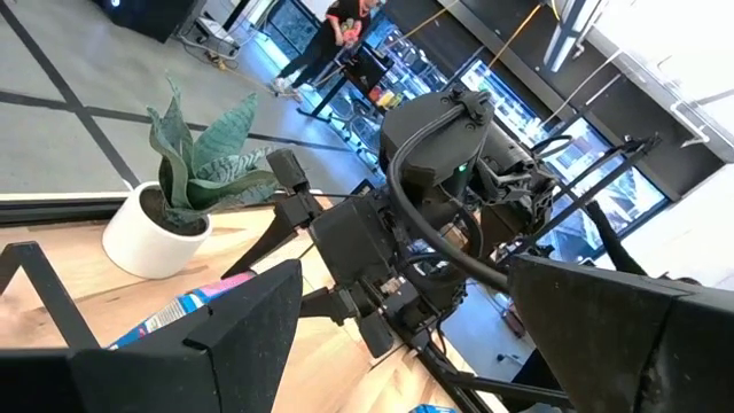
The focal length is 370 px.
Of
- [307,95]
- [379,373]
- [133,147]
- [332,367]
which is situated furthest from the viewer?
[307,95]

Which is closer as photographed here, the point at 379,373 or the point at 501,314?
the point at 379,373

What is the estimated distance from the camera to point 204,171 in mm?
428

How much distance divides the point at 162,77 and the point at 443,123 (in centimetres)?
322.5

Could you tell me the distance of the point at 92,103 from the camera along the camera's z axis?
2.031 meters

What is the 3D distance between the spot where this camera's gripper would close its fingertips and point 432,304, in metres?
0.675

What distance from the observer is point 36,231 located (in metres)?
0.383

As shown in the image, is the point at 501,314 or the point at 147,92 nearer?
the point at 147,92

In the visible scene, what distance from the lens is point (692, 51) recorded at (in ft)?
11.145

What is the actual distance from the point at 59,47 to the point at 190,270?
254.2cm

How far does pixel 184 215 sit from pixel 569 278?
42.9 cm

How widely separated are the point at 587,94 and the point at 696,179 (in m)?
1.447

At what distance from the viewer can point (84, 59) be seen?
7.431 ft

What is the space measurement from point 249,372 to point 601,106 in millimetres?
4901

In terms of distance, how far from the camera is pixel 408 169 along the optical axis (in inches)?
9.67

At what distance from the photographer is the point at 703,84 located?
356.5 cm

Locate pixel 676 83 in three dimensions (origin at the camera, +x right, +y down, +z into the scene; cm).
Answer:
(315.0, -130.7, 378.6)

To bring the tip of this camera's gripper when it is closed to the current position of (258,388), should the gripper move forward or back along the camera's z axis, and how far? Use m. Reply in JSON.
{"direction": "back", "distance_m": 0.034}

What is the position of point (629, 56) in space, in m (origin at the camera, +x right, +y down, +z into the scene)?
(2.769, -1.641, 3.933)

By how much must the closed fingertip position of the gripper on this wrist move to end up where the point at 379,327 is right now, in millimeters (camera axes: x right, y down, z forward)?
(-3, 72, 178)

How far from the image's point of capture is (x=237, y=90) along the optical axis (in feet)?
12.438

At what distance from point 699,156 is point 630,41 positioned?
4.672ft

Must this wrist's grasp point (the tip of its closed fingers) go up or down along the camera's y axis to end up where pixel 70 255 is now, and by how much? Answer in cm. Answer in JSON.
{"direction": "down", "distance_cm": 2.9}

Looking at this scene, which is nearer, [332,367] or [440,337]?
[332,367]

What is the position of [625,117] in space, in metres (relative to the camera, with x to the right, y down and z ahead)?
(2.797, -1.013, 4.032)

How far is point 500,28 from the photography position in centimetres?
414.1

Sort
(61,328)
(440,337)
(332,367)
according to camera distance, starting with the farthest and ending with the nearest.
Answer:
(440,337), (332,367), (61,328)
